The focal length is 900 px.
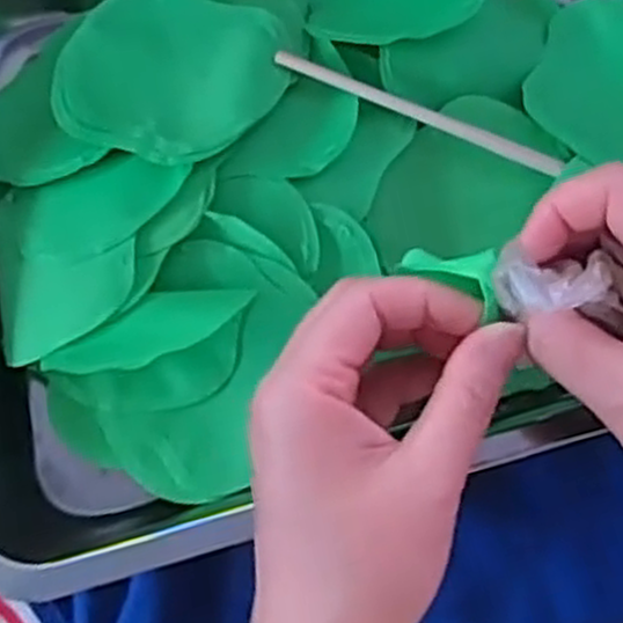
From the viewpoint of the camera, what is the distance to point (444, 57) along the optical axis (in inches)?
14.78

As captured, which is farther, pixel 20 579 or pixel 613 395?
pixel 20 579

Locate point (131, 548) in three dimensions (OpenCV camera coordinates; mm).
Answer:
(-60, 79, 341)

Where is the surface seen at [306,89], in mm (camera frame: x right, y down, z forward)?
(-2, -92, 366)

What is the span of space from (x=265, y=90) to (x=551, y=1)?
0.14 metres

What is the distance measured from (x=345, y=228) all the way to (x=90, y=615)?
0.554 feet

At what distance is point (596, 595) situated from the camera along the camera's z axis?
1.163 ft

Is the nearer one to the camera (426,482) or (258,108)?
(426,482)

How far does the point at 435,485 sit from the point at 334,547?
0.03 meters

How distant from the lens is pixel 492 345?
0.27 m

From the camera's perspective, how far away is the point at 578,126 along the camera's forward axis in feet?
1.19

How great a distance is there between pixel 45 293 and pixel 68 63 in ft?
0.32

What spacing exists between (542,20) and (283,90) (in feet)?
0.40

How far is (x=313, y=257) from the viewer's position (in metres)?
0.35

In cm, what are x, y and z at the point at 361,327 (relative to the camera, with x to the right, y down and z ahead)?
(1.5, 0.4, 26.6)

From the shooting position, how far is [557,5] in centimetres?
38.1

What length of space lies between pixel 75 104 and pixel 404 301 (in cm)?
17.7

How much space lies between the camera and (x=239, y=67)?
14.61 inches

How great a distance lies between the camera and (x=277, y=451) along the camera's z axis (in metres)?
0.26

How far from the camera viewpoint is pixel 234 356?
1.156 feet
